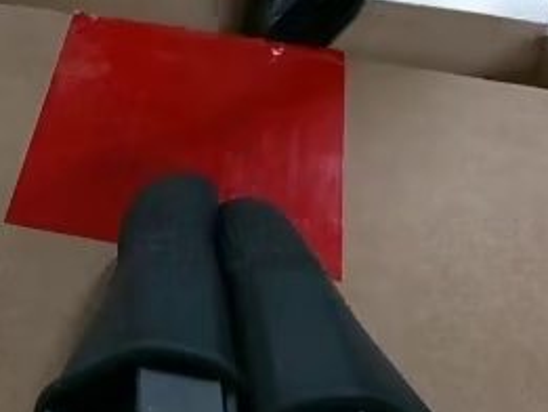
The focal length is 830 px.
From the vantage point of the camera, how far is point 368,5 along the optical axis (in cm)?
18.4

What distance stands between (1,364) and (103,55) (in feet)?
0.191

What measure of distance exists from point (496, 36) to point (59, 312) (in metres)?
0.125

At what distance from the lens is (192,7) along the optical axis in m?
0.177

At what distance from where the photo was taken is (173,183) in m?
0.106

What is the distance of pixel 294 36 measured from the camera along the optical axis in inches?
6.52

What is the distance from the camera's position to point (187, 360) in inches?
2.58

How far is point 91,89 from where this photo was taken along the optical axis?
128 mm

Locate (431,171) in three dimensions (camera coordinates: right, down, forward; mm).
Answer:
(23, -5, 126)

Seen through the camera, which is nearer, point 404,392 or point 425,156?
point 404,392

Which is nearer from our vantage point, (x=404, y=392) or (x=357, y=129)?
(x=404, y=392)

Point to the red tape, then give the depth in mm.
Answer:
[183,112], 128 mm

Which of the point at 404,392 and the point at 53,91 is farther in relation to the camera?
the point at 53,91

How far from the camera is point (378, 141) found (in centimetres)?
12.9

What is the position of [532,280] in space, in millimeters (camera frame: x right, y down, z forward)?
(34, 10, 118)

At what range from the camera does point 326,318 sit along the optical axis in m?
0.074

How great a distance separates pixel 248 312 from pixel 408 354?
3.8 cm

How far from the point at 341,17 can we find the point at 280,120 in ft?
0.151
